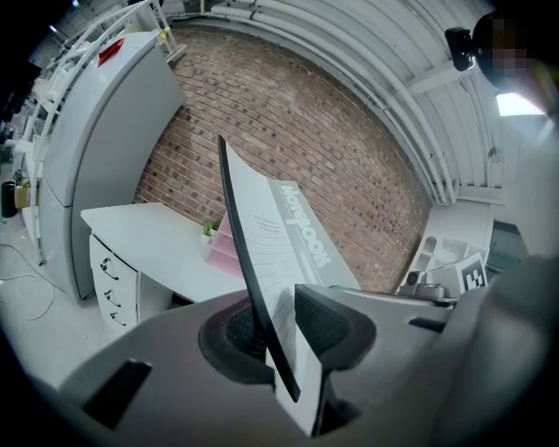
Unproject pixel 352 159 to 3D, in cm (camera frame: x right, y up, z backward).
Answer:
(62.3, 53.7, -101.1)

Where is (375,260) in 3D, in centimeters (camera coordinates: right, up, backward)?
(108.3, -46.4, -129.7)

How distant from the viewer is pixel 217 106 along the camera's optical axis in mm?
703

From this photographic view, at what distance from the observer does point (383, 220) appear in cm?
121.9

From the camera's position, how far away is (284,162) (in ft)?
2.92

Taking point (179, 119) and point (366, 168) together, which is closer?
point (179, 119)

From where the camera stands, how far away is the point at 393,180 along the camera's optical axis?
1.18m

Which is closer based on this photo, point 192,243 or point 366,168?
point 192,243

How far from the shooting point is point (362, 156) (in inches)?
40.54

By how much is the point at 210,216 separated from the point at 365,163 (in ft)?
4.54

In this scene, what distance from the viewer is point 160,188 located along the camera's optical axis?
28.17 inches

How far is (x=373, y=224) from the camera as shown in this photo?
1190mm

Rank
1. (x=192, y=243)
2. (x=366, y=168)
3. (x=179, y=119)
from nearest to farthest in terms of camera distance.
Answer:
(x=192, y=243) → (x=179, y=119) → (x=366, y=168)

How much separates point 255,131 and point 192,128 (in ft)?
1.47

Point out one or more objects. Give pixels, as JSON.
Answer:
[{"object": "notebook", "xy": [285, 229]}]

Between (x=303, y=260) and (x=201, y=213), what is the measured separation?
89.5cm

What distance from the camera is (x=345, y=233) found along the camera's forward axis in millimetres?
1118

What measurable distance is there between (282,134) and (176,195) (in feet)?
2.81
